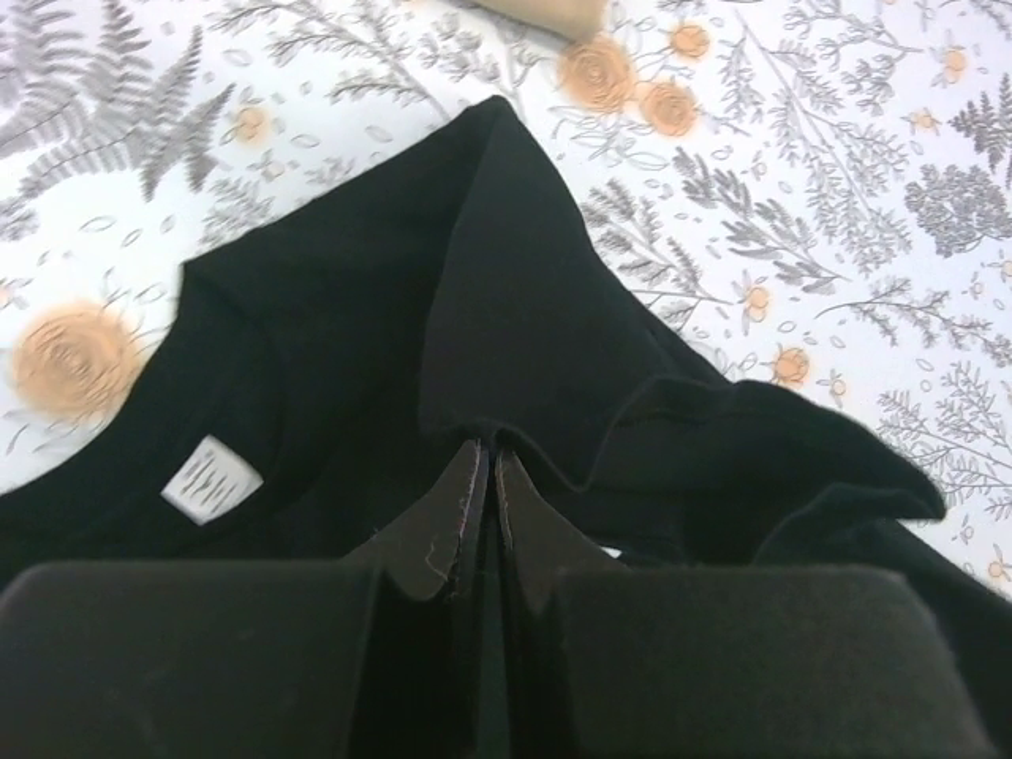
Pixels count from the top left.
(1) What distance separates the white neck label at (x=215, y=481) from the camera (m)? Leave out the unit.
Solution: 0.252
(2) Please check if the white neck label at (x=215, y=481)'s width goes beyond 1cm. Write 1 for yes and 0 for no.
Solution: 1
